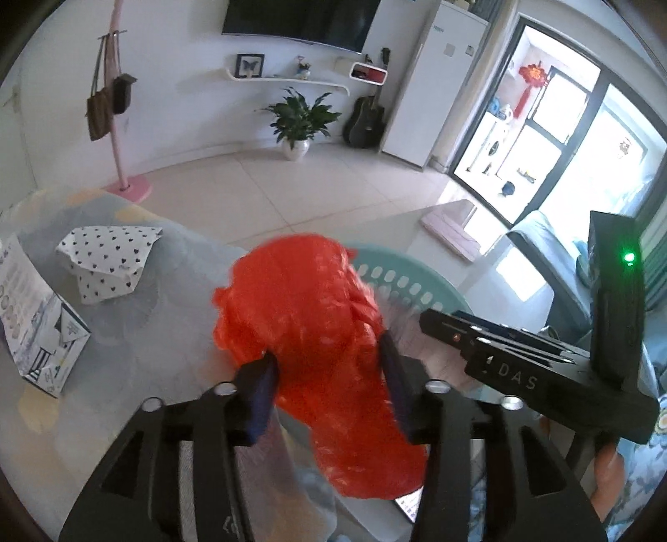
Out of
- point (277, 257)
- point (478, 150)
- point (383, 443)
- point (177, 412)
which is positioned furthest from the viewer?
point (478, 150)

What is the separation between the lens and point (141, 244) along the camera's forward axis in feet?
0.480

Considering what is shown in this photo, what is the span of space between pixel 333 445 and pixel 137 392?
0.349 feet

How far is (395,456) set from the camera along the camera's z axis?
87 millimetres

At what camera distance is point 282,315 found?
105mm

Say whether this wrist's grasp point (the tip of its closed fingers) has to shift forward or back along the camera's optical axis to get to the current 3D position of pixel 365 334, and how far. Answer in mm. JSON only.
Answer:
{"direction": "back", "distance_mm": 22}

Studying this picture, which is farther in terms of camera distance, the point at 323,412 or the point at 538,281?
the point at 538,281

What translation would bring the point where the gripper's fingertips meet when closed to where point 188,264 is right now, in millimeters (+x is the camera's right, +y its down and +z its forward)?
(-101, -42, 30)

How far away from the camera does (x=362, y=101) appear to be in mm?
1772

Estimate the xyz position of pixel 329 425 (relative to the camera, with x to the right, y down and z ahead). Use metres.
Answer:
(-0.001, 0.065, 0.098)

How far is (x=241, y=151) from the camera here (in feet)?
5.284

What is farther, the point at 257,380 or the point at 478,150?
the point at 478,150

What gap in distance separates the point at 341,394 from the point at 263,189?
57.45 inches

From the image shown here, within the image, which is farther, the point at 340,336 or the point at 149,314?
the point at 149,314

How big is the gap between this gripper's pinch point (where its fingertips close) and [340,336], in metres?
0.028

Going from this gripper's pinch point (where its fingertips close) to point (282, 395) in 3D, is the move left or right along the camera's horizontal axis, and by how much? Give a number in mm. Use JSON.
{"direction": "left", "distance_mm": 23}

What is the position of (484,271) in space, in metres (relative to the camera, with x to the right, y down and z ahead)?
(0.556, -0.017, 0.829)

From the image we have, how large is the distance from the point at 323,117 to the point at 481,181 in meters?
2.168

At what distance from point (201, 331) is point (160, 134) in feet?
5.423

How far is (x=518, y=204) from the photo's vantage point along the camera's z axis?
7.998 ft

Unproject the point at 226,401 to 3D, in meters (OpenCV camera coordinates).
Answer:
(-0.034, 0.040, 0.071)

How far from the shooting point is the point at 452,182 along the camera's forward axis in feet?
7.649

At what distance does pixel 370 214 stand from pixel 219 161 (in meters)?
1.060

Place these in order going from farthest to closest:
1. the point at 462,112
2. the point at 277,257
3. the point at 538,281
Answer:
the point at 462,112, the point at 538,281, the point at 277,257

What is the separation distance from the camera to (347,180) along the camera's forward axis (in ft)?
5.560

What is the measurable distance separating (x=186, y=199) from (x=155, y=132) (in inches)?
21.26

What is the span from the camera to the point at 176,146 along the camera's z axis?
4.160 ft
